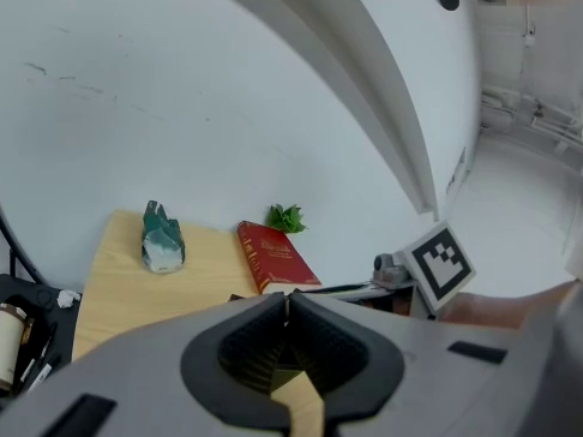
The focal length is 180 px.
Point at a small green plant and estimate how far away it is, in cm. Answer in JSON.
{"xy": [282, 220], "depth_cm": 66.1}
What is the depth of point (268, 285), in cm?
38.6
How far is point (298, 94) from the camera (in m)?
0.509
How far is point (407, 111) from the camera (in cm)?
63.6
